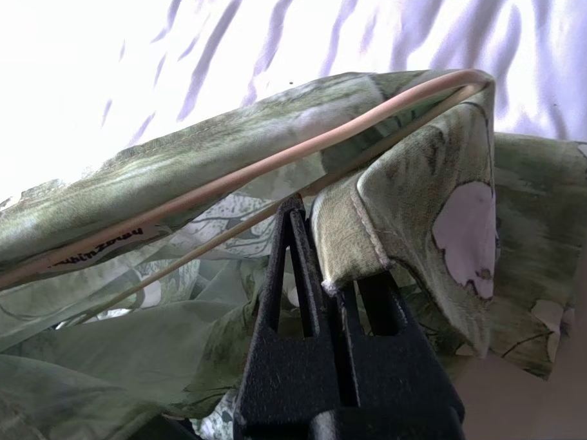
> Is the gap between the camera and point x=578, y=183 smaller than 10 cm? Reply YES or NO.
NO
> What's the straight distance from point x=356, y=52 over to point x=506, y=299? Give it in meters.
around 0.220 m
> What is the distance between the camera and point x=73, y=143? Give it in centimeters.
around 51.3 cm
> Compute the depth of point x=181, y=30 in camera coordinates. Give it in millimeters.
around 423 mm
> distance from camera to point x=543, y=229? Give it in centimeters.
around 28.0 cm
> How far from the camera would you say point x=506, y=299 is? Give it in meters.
around 0.287 m
